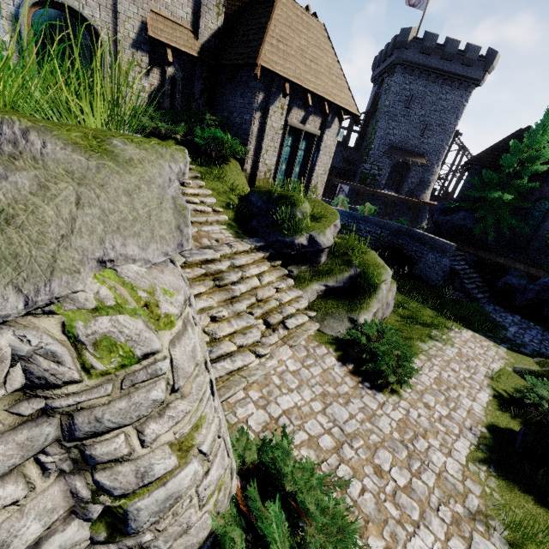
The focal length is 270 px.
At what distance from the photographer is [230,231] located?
8641 millimetres

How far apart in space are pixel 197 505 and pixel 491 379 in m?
10.1

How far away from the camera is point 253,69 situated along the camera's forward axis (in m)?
10.6

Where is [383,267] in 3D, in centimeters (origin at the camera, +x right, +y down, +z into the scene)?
(378, -25, 948)

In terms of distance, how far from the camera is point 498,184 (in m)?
20.2

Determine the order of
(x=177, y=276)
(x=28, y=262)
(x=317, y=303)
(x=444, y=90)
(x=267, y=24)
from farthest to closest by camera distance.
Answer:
1. (x=444, y=90)
2. (x=267, y=24)
3. (x=317, y=303)
4. (x=177, y=276)
5. (x=28, y=262)

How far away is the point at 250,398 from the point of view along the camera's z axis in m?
5.31

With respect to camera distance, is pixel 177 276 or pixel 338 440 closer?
pixel 177 276

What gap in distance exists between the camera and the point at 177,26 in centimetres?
1049

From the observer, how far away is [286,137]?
1242 cm

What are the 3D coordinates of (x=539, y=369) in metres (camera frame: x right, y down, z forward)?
(9.54, 3.40, 9.86)

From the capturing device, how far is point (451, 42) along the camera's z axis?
100 feet

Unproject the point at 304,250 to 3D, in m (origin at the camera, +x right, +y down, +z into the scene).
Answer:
(0.92, -0.76, 8.50)

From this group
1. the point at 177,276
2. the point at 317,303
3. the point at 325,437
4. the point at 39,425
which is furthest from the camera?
the point at 317,303

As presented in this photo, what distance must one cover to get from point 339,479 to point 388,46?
46.7 m

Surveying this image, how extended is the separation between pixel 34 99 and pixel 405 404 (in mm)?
8144

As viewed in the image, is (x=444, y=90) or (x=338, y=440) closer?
(x=338, y=440)

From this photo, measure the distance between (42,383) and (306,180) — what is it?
14.8m

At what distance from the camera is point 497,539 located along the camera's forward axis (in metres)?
4.30

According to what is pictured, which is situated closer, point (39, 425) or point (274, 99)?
point (39, 425)

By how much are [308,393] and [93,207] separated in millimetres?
5493

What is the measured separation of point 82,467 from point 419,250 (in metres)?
19.8

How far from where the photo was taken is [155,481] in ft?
6.66
